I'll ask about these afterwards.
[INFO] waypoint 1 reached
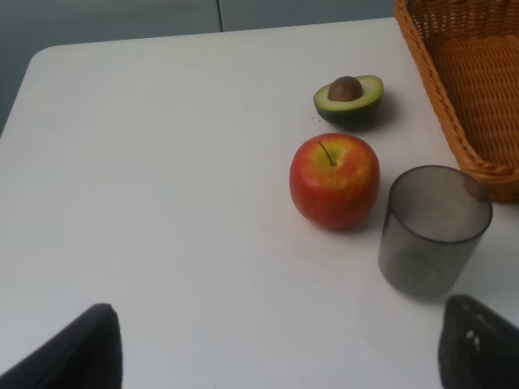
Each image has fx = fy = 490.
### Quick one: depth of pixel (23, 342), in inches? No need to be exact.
16 in

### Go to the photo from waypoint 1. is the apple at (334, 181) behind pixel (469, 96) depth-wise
No

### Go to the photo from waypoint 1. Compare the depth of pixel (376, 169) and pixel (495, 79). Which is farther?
Pixel (495, 79)

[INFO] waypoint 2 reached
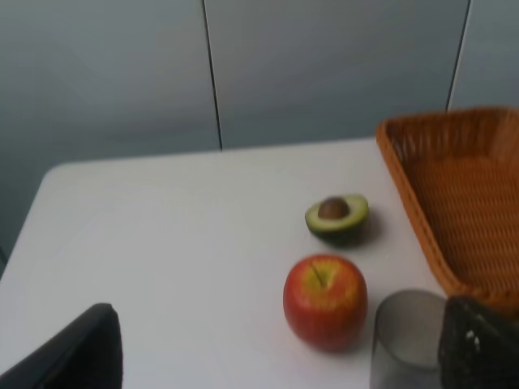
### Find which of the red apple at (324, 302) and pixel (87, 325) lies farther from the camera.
The red apple at (324, 302)

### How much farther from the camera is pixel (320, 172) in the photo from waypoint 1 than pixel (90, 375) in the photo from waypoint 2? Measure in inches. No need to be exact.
12 in

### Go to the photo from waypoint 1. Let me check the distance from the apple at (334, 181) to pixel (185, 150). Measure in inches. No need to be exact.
7 in

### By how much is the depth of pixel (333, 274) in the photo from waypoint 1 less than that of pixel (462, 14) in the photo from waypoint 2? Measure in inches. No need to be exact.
9 in

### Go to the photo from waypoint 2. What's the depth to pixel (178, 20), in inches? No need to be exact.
25 in

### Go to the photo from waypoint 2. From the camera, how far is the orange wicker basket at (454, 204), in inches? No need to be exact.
23 in

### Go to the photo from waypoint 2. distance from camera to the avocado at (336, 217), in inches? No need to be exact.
21 in

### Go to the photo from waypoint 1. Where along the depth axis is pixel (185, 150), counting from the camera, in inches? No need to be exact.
20 in

